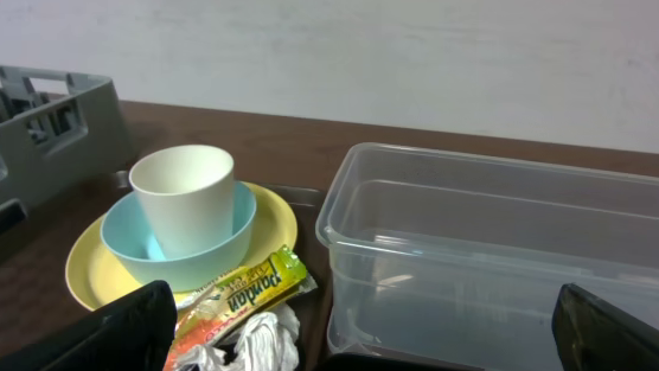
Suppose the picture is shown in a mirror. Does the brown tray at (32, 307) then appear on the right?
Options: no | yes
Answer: yes
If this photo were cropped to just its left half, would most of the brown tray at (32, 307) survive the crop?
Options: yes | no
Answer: yes
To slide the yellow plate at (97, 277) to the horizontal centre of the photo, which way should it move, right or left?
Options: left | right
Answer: right
